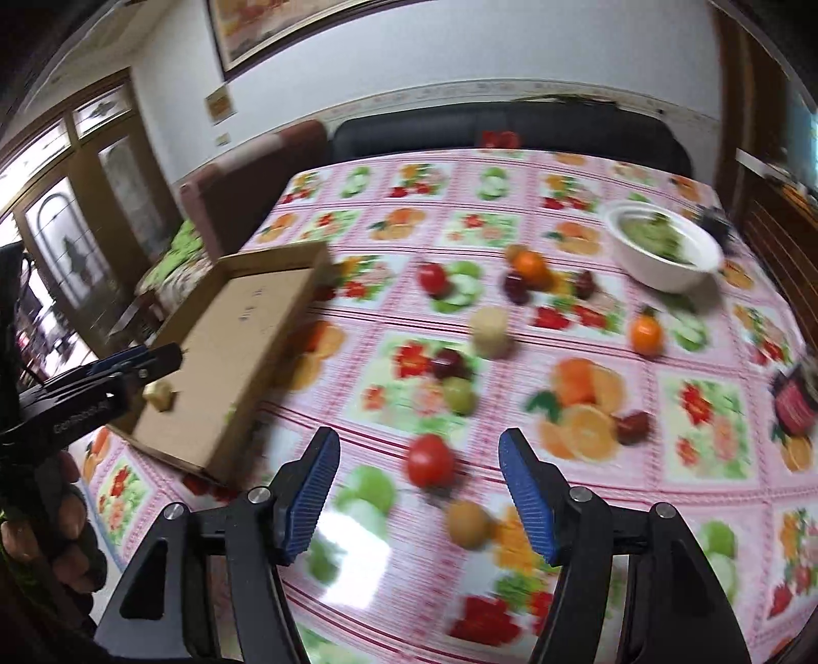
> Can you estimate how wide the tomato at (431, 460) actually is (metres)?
approximately 0.030 m
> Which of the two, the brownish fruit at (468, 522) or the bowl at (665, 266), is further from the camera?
the bowl
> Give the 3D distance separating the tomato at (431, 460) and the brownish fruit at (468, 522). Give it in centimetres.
approximately 4.2 cm
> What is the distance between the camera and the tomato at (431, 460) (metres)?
approximately 0.171 m
